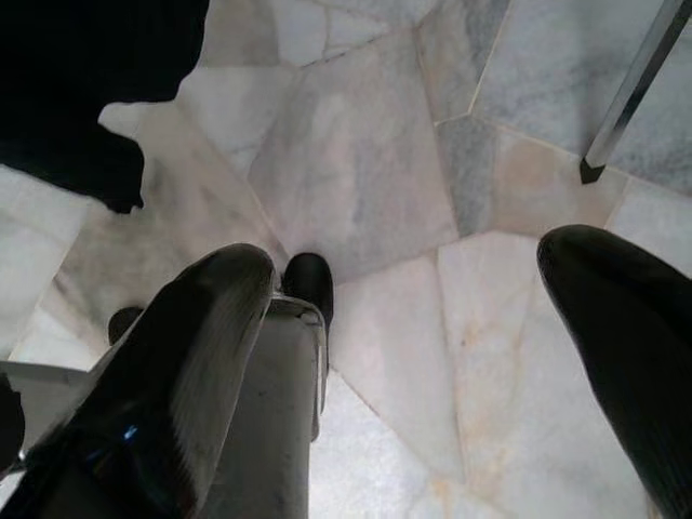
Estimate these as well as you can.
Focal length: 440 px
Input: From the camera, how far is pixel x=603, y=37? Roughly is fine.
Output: From where the picture was taken, pixel x=603, y=37 is about 0.60 m away.
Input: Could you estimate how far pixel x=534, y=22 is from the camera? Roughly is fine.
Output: Pixel x=534, y=22 lies at roughly 0.60 m from the camera.
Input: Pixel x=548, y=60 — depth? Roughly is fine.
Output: The depth at pixel x=548, y=60 is 0.60 m.
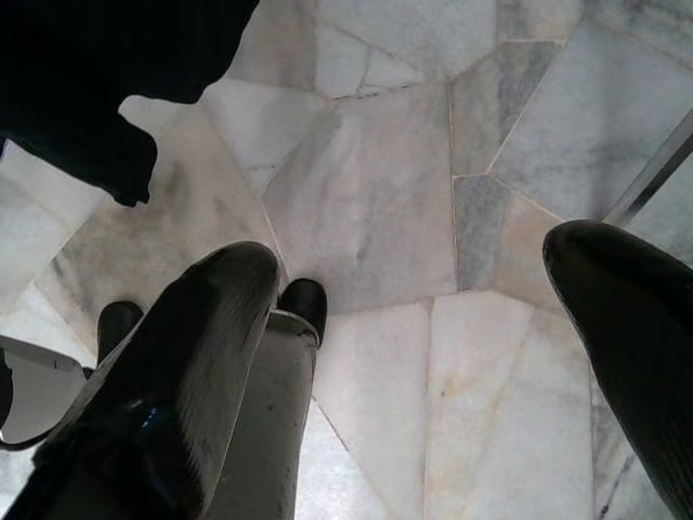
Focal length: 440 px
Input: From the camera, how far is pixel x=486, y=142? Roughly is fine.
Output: From where the picture was taken, pixel x=486, y=142 is about 0.64 m away.
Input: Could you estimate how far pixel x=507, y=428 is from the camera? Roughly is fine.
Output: Pixel x=507, y=428 lies at roughly 0.63 m from the camera.
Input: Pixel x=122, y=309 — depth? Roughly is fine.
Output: The depth at pixel x=122, y=309 is 0.61 m.
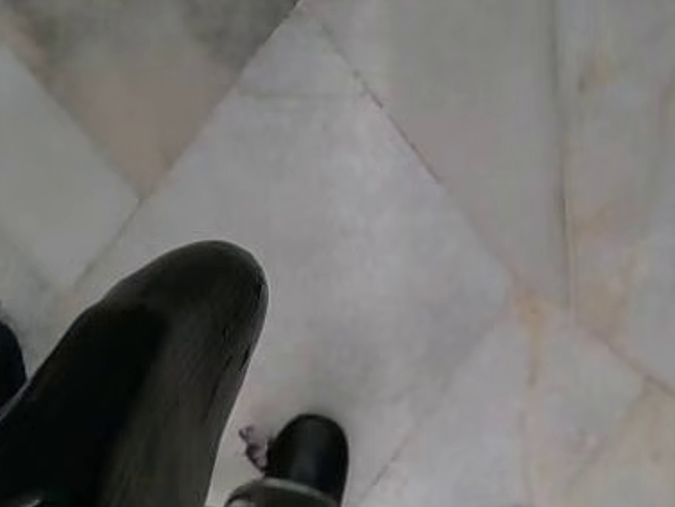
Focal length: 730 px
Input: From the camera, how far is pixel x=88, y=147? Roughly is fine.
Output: From where the picture was taken, pixel x=88, y=147 is about 0.66 m away.
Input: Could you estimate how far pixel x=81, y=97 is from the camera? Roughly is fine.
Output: Pixel x=81, y=97 lies at roughly 0.66 m from the camera.
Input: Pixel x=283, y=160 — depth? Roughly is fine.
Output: The depth at pixel x=283, y=160 is 0.66 m.
